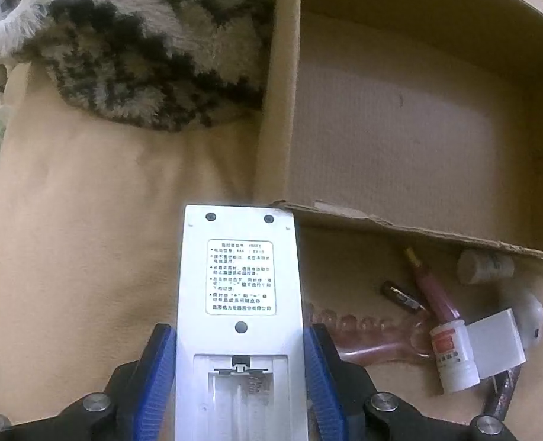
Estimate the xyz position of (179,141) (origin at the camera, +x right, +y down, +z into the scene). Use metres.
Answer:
(-0.065, -0.057, 0.251)

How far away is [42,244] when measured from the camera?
204 millimetres

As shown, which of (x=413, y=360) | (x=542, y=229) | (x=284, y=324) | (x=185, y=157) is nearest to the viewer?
(x=284, y=324)

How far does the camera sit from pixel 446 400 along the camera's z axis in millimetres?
209

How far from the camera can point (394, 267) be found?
241 millimetres

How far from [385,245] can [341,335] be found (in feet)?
0.236

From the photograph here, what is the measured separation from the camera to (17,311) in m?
0.183

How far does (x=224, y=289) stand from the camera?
128mm

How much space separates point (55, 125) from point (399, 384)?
0.311 metres

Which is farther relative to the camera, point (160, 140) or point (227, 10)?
point (160, 140)

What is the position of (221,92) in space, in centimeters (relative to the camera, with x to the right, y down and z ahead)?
(-3.4, -9.1, 24.5)

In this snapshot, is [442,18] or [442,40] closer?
[442,18]

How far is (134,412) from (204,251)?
72 mm

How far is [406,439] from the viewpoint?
0.063 m

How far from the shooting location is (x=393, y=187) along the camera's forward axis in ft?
0.853

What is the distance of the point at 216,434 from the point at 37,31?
11.37 inches

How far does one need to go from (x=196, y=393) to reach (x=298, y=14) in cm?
16.3

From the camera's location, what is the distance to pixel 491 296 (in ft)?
0.816

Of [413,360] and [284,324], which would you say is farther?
[413,360]

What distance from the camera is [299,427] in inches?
4.12

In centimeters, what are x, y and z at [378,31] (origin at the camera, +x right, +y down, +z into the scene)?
(9.4, -16.1, 27.3)

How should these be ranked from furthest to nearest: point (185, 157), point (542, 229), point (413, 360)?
point (542, 229) > point (185, 157) > point (413, 360)

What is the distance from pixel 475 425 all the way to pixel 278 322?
0.076 meters
